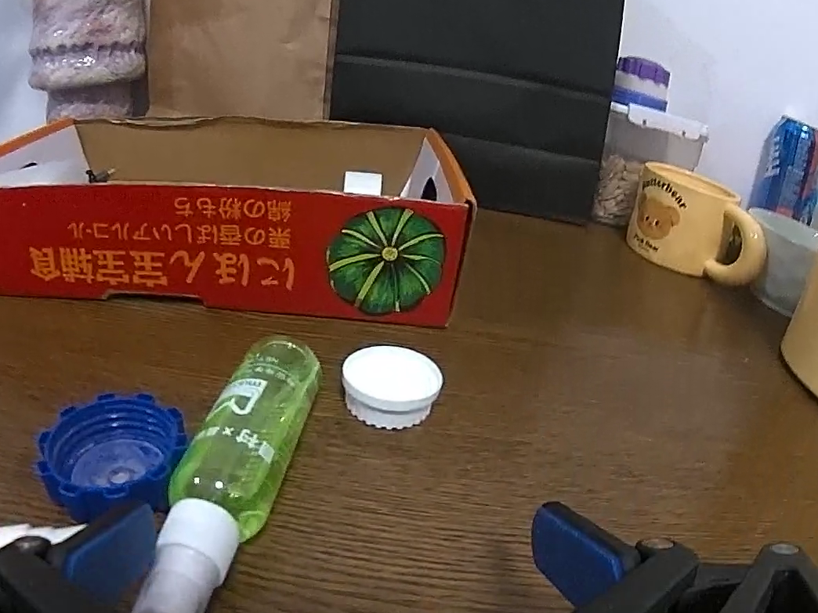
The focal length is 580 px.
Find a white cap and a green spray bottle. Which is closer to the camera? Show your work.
White cap: at (392, 387), depth: about 23.6 cm
Green spray bottle: at (246, 438), depth: about 18.1 cm
Depths: 18.1 < 23.6
Closer: green spray bottle
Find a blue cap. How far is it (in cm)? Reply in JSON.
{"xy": [109, 454], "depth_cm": 19.4}
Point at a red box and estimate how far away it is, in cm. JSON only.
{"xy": [187, 262], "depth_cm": 29.6}
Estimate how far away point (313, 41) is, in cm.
51.3
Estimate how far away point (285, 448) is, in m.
0.190
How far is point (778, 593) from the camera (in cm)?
7.1
